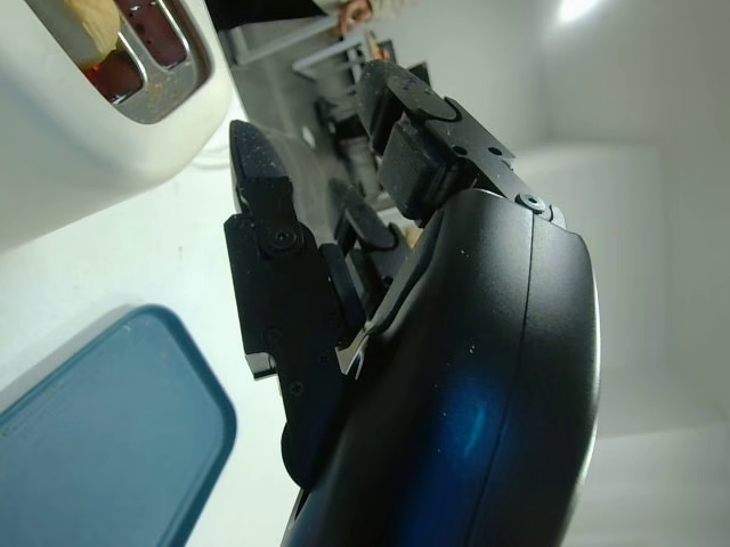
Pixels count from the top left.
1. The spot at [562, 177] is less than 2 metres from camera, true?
Nope.
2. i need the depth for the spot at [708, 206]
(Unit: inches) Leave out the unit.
99.8
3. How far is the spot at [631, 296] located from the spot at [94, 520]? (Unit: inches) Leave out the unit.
158.7
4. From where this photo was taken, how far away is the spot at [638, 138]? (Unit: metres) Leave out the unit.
2.836
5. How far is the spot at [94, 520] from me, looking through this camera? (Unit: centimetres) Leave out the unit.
20.7
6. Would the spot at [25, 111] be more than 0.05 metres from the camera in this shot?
Yep.
